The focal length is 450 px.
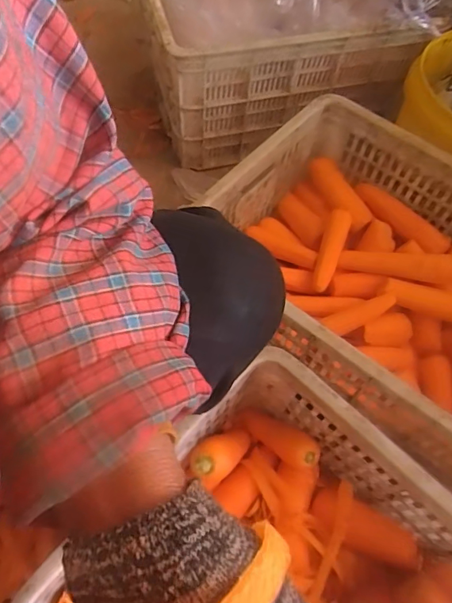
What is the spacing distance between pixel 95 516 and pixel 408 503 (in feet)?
1.281

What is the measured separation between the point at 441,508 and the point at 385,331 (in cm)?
25.4

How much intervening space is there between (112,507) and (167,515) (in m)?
0.029

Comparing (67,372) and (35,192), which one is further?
(35,192)

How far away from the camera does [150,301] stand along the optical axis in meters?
0.234

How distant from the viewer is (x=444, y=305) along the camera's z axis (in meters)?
0.621

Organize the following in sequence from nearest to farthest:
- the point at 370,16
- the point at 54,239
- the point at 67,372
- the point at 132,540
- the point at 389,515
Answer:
the point at 132,540 → the point at 67,372 → the point at 54,239 → the point at 389,515 → the point at 370,16

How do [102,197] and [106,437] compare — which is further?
[102,197]

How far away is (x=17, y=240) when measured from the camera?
0.741 ft

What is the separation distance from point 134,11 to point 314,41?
59.1cm

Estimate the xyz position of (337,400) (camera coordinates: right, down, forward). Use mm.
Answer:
(113, 100, 458)

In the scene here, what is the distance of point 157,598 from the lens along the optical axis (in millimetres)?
172

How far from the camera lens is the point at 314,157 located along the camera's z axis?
75.0cm

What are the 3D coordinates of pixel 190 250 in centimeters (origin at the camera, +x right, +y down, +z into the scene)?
(-2.3, -3.3, 29.5)

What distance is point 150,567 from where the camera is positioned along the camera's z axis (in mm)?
172

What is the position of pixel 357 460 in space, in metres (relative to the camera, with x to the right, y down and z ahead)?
(0.145, 0.175, 0.498)

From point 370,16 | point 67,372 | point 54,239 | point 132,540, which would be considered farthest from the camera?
point 370,16

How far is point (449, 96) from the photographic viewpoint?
746 millimetres

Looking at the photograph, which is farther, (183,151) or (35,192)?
(183,151)

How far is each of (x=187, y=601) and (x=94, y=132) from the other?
0.225 m

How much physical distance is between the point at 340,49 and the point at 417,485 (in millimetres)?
638

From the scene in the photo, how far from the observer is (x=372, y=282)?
2.128ft

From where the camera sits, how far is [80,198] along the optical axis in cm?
22.6
